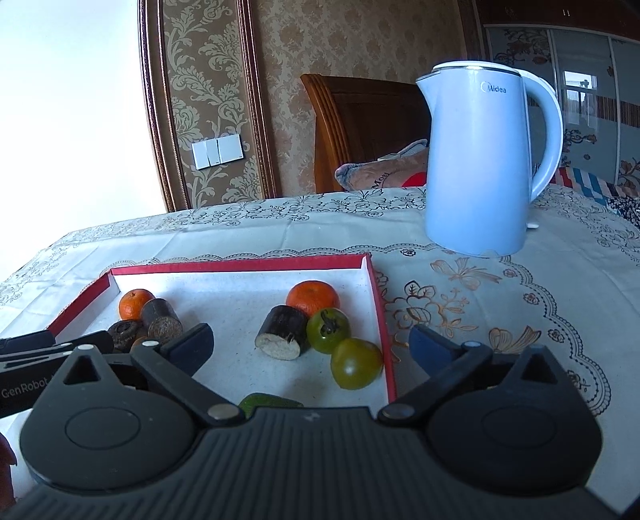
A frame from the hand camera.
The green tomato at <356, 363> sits 173 mm from the camera.
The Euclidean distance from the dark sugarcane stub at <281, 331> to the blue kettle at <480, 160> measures 278 mm.
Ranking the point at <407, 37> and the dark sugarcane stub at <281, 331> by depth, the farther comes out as the point at <407, 37>.
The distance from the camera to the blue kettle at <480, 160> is 286 mm.
